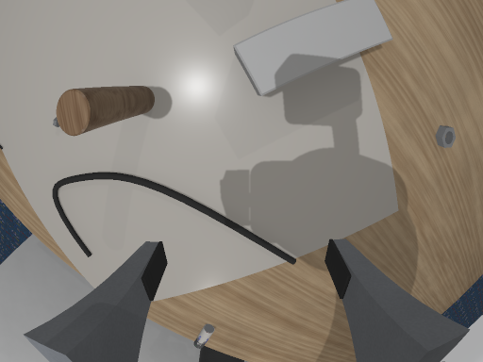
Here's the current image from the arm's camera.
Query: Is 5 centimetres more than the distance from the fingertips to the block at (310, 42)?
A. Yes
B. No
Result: B
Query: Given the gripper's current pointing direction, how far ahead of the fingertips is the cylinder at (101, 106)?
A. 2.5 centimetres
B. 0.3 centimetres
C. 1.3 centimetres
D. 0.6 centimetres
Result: A
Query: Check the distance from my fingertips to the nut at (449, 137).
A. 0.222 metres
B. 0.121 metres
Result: A
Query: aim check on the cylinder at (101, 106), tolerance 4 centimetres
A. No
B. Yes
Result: A
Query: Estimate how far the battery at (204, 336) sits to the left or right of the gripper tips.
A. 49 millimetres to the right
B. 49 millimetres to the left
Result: B
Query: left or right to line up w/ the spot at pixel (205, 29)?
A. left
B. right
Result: A
